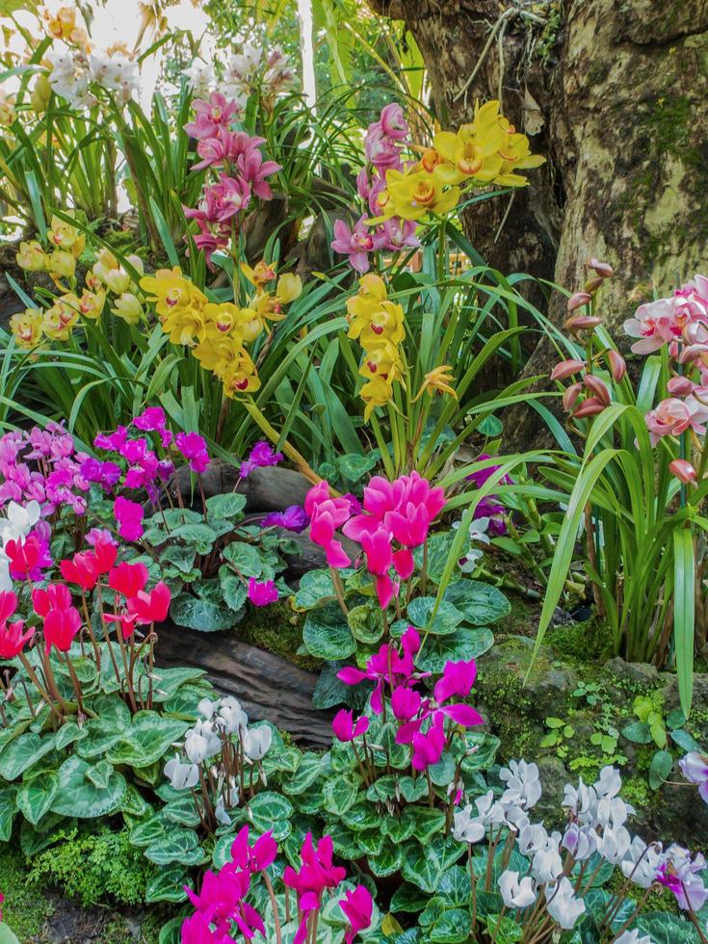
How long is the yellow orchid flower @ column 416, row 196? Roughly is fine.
9 centimeters.

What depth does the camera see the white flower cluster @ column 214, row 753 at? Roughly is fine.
103 centimeters.

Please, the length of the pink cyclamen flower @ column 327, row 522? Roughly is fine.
9 centimeters.

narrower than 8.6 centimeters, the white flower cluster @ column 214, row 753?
No.

